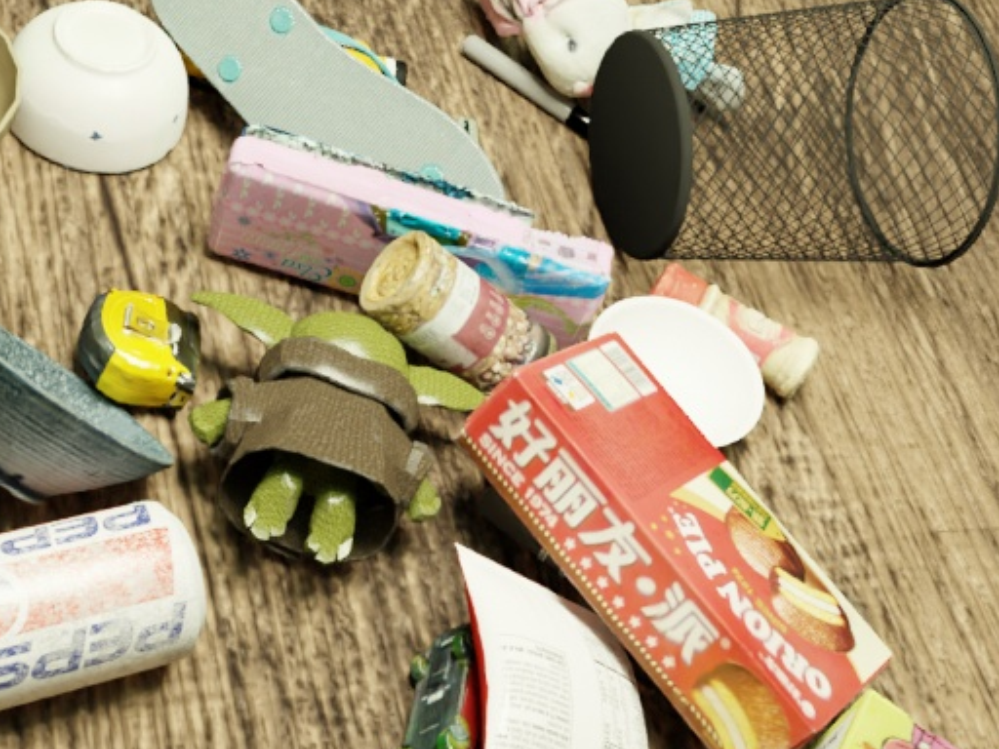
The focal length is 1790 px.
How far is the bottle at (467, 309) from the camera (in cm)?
101.1
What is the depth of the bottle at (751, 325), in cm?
111.1
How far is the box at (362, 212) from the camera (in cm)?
104.9
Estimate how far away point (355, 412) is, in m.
0.906
